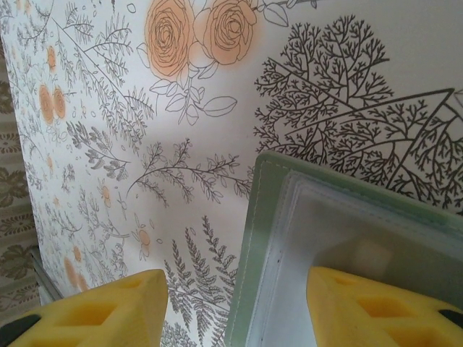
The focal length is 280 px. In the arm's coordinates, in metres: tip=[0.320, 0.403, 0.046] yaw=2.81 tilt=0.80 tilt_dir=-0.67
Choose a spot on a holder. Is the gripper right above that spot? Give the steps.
Holder: pixel (264, 238)
Where the gripper would land: (271, 259)
Offset right in the image ≈ -0.004 m
Offset up in the image ≈ 0.008 m
Image right, in the arm's axes = (cos(yaw), sin(yaw)) = (cos(2.81), sin(2.81)) = (-0.946, 0.326)
Image up, in the arm's axes = (-sin(yaw), cos(yaw)) = (-0.326, -0.946)
Move = offset right · image right + offset up · image up = -0.004 · (-0.946, 0.326) + 0.008 · (-0.326, -0.946) = (0.001, -0.009) m
New position = tip + move = (0.320, 0.403) + (0.001, -0.009) = (0.321, 0.394) m
Length of the move = √(0.001² + (-0.009)²) = 0.009 m
Lined up (within 0.02 m)? 0.009 < 0.02, so yes
